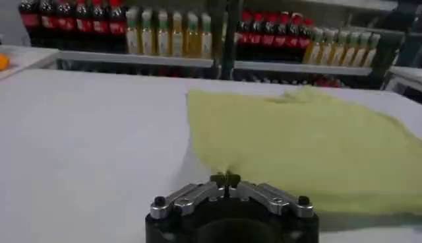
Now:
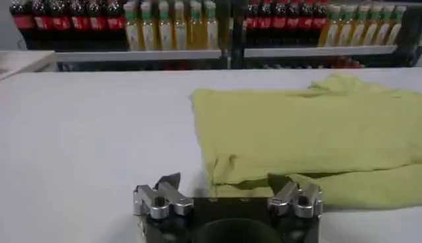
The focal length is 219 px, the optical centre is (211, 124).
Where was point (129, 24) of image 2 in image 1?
[129, 29]
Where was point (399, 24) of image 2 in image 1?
[374, 50]
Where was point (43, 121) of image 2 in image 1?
[54, 112]
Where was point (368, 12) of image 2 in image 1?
[348, 37]
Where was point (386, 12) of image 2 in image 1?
[363, 39]
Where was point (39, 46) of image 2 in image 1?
[43, 44]
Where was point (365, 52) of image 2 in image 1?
[344, 72]
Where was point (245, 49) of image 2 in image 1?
[235, 61]
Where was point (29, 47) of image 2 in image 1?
[33, 44]
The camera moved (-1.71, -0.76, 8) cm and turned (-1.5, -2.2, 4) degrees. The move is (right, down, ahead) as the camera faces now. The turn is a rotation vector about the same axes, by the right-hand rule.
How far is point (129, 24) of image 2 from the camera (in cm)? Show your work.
Same point in image 1: (129, 29)
Lens distortion: small
With the camera's turn undone = (129, 29) rotated by (1.5, 2.2, -4) degrees = (131, 29)
Parallax in y = 29 - 24 = 5 px, too small to triangulate
Depth by eye ~ 93.9 cm
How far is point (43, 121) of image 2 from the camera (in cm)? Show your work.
Same point in image 1: (54, 112)
Lens distortion: small
With the camera's turn undone = (54, 112) rotated by (1.5, 2.2, -4) degrees = (66, 117)
Parallax in x = 66 - 43 = 23 px
Pixels from centre = 66 - 211 = -145 px
Depth = (focal length * move right - pixels from centre * move ahead) / parallax = (219 * (-1.71) - (-145) * 8) / 23 = (-374.49 - (-1160)) / 23 = 785.51 / 23 = 34.2 cm
